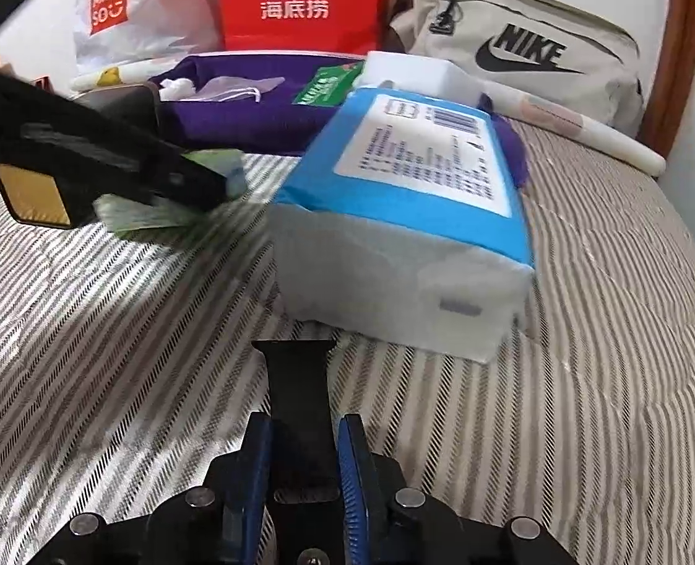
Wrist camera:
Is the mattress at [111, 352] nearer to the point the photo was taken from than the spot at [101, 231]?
Yes
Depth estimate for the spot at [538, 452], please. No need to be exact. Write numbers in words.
Twelve centimetres
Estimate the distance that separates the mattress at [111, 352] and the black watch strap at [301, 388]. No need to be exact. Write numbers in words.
Eight centimetres
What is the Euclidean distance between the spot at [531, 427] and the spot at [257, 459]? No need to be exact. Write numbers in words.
Eleven centimetres
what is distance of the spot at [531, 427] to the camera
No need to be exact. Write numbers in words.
Thirteen centimetres
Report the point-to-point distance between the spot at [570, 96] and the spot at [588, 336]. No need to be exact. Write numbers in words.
Thirty-eight centimetres
